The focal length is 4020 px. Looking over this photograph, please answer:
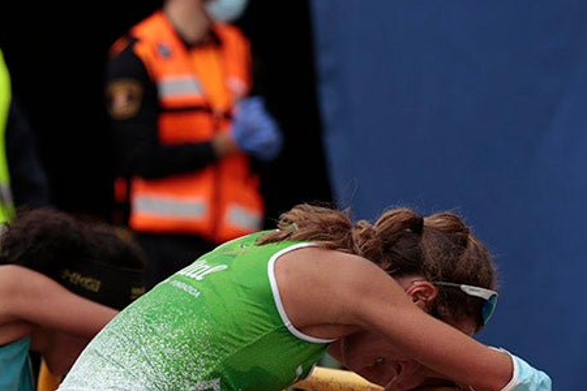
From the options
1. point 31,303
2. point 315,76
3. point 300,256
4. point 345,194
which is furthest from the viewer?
point 315,76

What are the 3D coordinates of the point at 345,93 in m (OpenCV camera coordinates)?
(0.17, -0.34, 13.47)

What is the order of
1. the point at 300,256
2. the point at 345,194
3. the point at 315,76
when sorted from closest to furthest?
the point at 300,256
the point at 345,194
the point at 315,76

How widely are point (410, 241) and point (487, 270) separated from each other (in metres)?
0.17

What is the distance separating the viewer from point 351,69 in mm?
13481

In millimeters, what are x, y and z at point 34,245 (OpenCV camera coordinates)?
(-528, 102, 8201)

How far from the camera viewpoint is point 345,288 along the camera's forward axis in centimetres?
673

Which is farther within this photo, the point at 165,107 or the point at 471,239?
the point at 165,107

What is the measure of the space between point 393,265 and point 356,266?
0.21m

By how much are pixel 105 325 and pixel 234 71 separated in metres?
6.59

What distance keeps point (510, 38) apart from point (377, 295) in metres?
7.61

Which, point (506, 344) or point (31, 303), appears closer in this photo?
point (31, 303)

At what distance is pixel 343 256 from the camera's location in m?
6.82

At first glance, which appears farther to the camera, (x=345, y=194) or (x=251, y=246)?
(x=345, y=194)

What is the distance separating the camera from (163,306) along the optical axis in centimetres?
688

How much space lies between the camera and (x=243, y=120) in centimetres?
1392

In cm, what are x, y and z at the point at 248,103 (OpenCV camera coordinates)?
(-16, -32, 1406)

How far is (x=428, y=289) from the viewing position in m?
6.94

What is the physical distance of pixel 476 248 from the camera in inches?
280

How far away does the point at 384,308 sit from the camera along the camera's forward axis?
674cm

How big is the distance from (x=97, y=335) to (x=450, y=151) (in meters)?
6.61

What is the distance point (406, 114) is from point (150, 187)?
0.99 m

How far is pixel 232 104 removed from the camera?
567 inches
